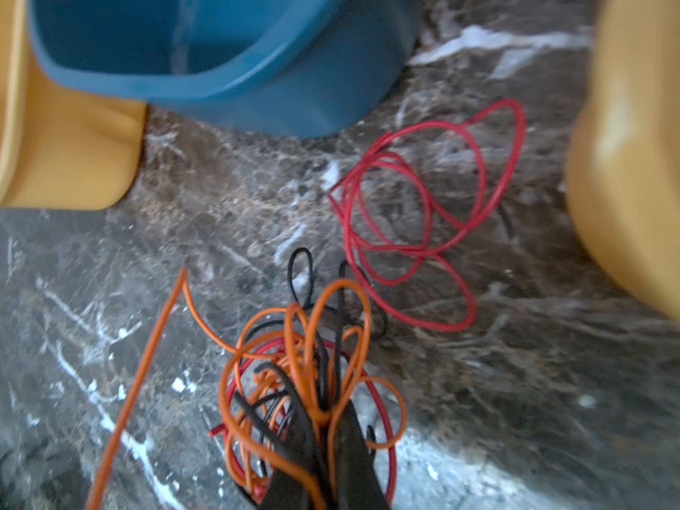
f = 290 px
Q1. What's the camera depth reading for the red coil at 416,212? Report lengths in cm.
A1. 11 centimetres, roughly.

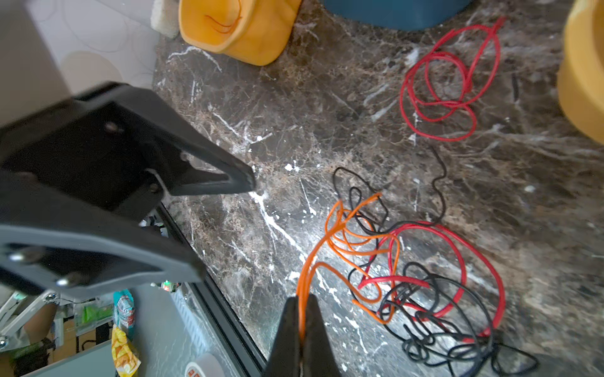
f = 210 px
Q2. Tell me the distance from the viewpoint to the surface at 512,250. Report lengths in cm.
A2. Roughly 13 centimetres.

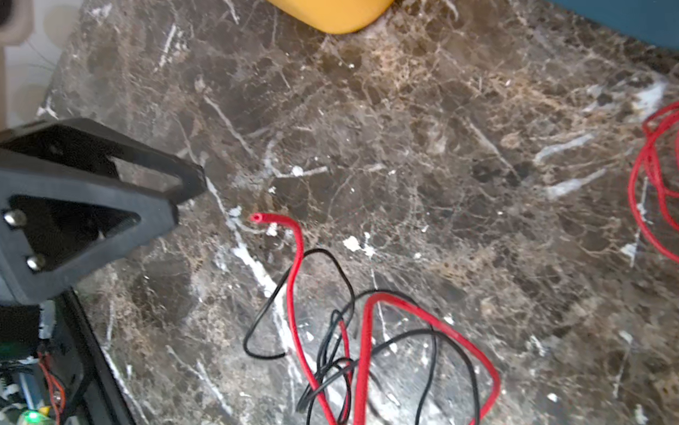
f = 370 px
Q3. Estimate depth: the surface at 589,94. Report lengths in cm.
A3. That's 16 centimetres.

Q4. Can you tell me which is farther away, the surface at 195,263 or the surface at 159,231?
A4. The surface at 195,263 is farther.

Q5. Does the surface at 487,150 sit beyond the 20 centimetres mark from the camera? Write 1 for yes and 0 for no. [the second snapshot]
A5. 0

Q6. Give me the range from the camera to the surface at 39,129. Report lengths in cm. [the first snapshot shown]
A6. The surface at 39,129 sits about 13 centimetres away.

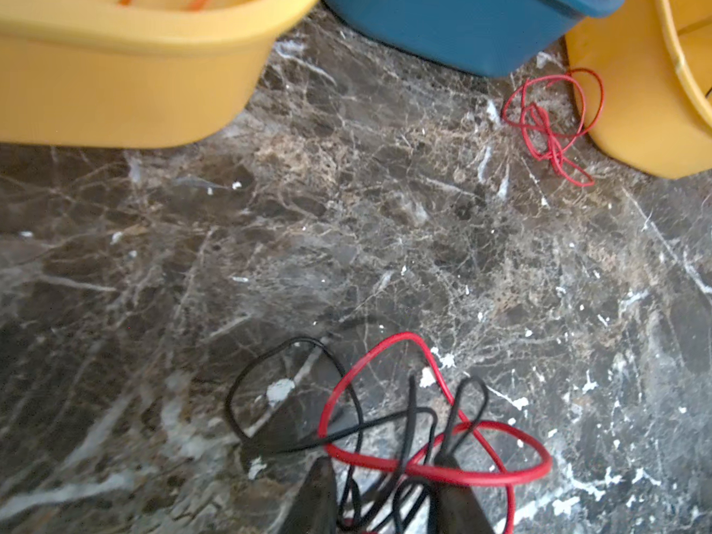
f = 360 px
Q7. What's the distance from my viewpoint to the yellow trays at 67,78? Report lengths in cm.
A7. It's roughly 8 centimetres from the lens.

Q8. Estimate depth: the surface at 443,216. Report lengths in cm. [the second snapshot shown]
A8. 15 centimetres.

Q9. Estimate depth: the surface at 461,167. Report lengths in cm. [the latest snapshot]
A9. It's roughly 19 centimetres from the lens.

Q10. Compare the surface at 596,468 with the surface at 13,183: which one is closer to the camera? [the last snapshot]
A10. Going with the surface at 13,183.

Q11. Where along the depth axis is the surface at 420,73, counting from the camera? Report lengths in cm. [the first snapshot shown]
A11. About 11 centimetres.

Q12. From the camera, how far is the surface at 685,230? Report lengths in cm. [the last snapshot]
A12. Maybe 29 centimetres.

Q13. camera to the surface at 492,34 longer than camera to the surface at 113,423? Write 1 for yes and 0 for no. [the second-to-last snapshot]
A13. 0

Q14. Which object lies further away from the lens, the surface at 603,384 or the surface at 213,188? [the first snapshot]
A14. The surface at 213,188 is further away.

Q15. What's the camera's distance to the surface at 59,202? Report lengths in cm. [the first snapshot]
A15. 16 centimetres.

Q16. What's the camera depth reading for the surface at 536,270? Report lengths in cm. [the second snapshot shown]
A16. Looks like 12 centimetres.

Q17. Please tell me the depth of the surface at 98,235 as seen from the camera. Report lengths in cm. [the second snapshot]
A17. The depth is 7 centimetres.

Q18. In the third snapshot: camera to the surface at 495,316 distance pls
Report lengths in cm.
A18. It's roughly 16 centimetres from the lens.

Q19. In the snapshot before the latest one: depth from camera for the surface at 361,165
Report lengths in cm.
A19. It's roughly 22 centimetres from the lens.

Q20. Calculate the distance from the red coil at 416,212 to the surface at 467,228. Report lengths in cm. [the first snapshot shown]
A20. It's about 2 centimetres.

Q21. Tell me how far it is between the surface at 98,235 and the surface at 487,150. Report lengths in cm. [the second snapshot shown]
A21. They're about 21 centimetres apart.

